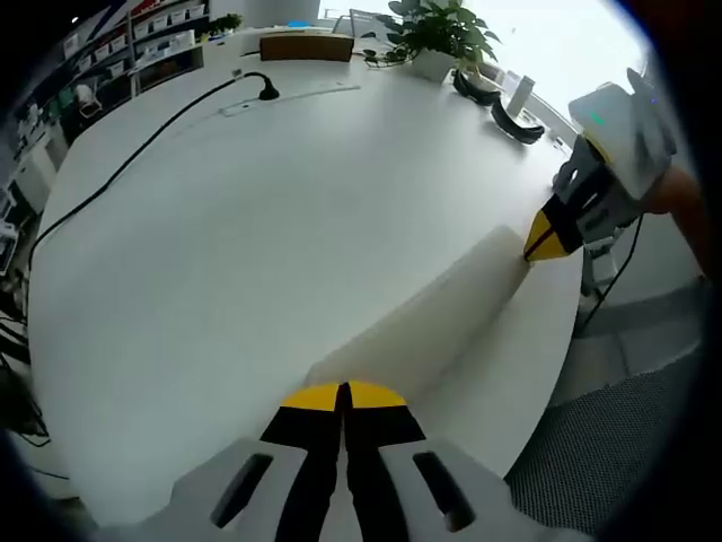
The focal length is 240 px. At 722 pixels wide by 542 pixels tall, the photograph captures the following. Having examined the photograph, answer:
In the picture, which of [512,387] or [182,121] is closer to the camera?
[512,387]

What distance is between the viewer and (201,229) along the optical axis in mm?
186

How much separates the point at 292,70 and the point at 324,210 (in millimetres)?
536

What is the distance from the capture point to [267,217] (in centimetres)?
20.3

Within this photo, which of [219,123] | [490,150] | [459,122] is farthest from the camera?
[459,122]

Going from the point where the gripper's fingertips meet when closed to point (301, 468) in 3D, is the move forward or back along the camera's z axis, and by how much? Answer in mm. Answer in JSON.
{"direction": "back", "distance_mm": 76}

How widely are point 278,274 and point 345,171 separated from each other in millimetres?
143

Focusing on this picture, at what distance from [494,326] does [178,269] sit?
0.928 ft

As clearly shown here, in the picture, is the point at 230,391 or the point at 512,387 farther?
the point at 512,387

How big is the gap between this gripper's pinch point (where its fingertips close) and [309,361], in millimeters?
40

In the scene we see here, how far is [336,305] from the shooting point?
0.175 m

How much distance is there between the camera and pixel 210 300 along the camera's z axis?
0.521 ft

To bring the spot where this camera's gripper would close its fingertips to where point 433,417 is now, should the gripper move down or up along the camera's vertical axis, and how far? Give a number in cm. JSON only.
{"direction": "down", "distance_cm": 5.5}

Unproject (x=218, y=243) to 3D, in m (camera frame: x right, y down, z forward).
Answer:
(-0.115, -0.025, 0.183)

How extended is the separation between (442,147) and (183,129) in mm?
427

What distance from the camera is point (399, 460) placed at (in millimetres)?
50

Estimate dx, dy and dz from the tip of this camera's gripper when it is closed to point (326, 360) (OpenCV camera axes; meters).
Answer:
(-0.014, 0.008, 0.027)

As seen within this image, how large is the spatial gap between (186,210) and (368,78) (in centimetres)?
55.3

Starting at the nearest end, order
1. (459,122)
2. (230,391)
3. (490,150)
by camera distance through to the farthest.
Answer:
(230,391)
(490,150)
(459,122)

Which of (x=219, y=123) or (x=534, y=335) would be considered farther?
(x=219, y=123)

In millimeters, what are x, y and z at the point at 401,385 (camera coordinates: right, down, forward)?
(32, 73, 140)

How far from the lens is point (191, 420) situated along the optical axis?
0.376 ft

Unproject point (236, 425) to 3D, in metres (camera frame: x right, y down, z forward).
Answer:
(-0.077, 0.102, 0.122)

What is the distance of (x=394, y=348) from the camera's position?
0.153m

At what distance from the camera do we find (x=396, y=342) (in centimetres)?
15.6

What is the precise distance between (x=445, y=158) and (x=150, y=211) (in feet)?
1.280

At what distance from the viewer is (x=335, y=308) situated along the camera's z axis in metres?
0.174
